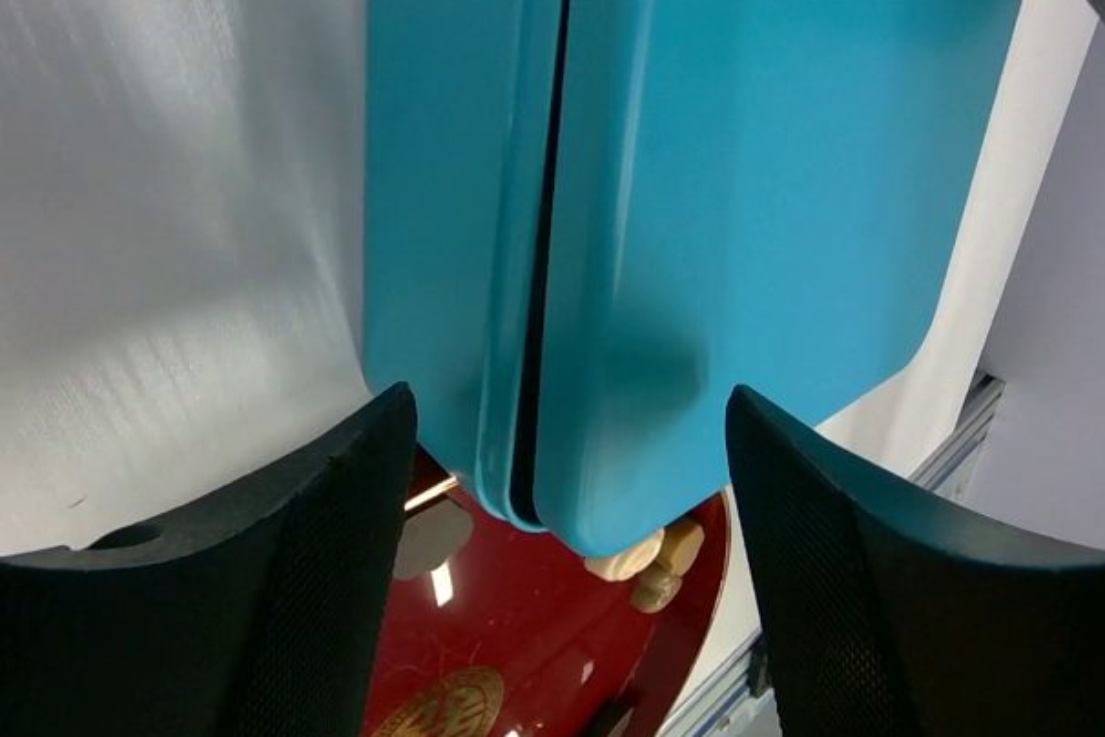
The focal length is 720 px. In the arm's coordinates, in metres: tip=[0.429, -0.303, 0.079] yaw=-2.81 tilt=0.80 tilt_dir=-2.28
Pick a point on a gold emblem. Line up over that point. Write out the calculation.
Gold emblem: pixel (456, 710)
Where the gripper would land: (569, 399)
Gap right in the image ≈ -0.003 m
Gap up in the image ≈ -0.183 m
Image right, in the arm's axes = (cos(yaw), sin(yaw)) = (cos(-2.81), sin(-2.81)) = (-0.946, -0.326)
Image up, in the arm's axes = (-sin(yaw), cos(yaw)) = (0.326, -0.946)
Move = gap right * image right + gap up * image up = -0.003 * (-0.946, -0.326) + (-0.183) * (0.326, -0.946) = (-0.057, 0.174) m
Target = tip + move = (0.429, -0.303) + (-0.057, 0.174) = (0.372, -0.129) m
Length of the move = sqrt((-0.057)^2 + 0.174^2) = 0.183 m
Lined up to begin with (within 0.02 m)? 0.183 >= 0.02, so no
